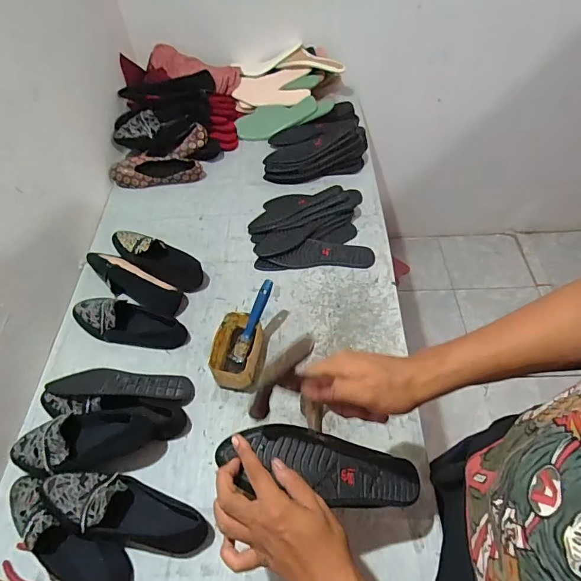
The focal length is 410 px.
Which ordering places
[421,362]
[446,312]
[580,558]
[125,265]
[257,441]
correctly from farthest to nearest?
1. [446,312]
2. [125,265]
3. [257,441]
4. [421,362]
5. [580,558]

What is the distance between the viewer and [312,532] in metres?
0.408

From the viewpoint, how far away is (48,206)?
0.831m

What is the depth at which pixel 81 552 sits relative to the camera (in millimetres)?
586

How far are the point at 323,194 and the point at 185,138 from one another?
423 millimetres

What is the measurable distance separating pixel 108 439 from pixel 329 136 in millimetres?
946

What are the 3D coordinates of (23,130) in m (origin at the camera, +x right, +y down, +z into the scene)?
(-0.498, -0.299, 0.768)

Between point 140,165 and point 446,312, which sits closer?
point 140,165

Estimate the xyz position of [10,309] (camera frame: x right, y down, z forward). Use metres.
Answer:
(-0.489, 0.033, 0.719)

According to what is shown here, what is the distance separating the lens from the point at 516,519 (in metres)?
0.304

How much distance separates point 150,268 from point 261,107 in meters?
0.669

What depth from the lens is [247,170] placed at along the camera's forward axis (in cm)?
112.1

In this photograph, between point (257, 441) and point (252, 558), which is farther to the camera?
point (257, 441)

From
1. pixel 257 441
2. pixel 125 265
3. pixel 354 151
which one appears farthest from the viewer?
pixel 354 151

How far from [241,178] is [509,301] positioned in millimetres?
1312

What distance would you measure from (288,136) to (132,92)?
46.6 cm

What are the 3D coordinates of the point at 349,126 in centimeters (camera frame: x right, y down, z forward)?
(17.4, -48.4, 121.5)

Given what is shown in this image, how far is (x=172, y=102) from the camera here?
3.753ft

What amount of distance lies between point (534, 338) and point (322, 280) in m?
0.513

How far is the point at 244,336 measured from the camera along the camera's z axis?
75.6 centimetres

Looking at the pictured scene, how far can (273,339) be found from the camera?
2.603 feet

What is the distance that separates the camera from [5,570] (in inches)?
23.31
